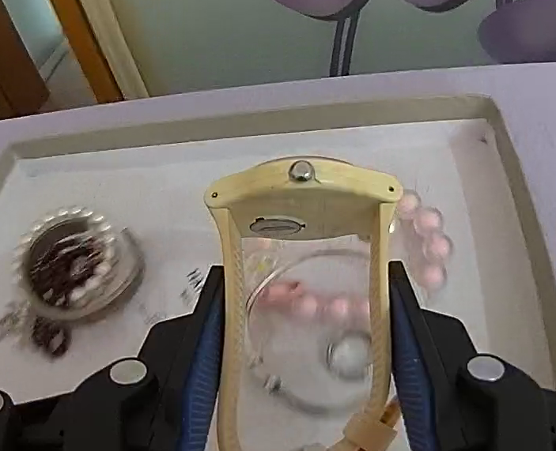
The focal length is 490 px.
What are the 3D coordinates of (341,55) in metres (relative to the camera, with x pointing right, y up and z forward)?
(0.089, 0.239, 0.656)

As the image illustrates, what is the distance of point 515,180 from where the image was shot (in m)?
0.198

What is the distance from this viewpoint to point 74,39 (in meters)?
0.643

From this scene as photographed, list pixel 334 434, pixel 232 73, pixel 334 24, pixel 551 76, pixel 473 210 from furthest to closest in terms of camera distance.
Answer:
pixel 232 73
pixel 334 24
pixel 551 76
pixel 473 210
pixel 334 434

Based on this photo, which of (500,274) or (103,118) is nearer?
(500,274)

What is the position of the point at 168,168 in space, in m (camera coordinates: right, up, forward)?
(-0.062, 0.031, 0.272)

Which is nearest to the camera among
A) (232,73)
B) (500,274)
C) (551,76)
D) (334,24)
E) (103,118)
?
(500,274)

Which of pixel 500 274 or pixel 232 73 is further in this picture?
pixel 232 73

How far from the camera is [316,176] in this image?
0.354ft

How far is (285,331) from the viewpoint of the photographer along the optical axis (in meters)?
0.199

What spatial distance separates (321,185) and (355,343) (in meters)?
0.101

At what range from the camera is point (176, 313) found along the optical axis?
8.52 inches

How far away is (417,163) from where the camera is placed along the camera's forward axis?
236 millimetres

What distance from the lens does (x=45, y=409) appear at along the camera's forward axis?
0.257 ft

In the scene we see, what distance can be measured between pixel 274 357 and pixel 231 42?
22.13 inches

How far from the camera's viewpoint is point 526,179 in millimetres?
186

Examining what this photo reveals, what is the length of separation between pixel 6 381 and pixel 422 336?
21.0 centimetres

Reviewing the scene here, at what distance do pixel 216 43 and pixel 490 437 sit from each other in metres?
0.677

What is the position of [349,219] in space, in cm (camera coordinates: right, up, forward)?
(1.8, 0.1, 12.1)

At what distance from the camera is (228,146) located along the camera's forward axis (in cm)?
26.5

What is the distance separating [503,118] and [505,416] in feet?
0.585

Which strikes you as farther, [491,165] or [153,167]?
[153,167]

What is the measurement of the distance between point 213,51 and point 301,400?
0.596 meters
